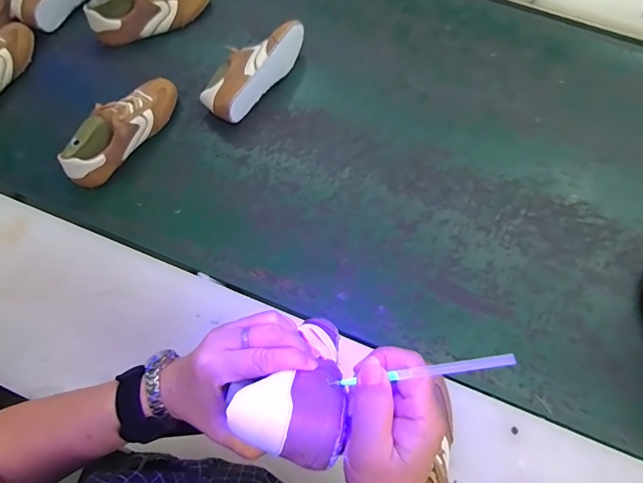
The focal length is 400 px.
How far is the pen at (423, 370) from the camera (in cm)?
26.4
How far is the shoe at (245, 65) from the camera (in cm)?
79.9
